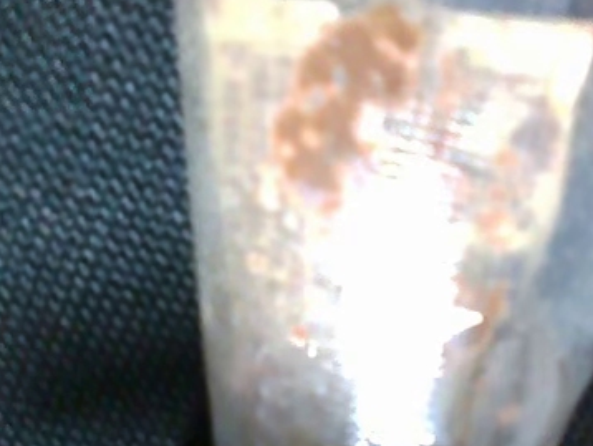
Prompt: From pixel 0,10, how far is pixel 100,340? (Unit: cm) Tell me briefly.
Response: About 3.9 cm.

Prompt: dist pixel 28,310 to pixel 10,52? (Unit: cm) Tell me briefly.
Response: Close to 3.0 cm.

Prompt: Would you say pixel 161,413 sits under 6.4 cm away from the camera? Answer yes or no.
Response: no

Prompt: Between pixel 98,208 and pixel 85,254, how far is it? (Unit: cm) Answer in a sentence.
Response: It's about 0.6 cm.

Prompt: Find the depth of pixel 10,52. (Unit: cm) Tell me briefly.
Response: Estimated at 10.6 cm.

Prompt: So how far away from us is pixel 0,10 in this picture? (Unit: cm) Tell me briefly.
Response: 10.4 cm from the camera.

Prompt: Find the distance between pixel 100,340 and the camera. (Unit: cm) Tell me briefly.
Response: Roughly 11.9 cm.

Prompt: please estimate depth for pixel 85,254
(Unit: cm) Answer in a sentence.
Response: It's about 11.5 cm away.

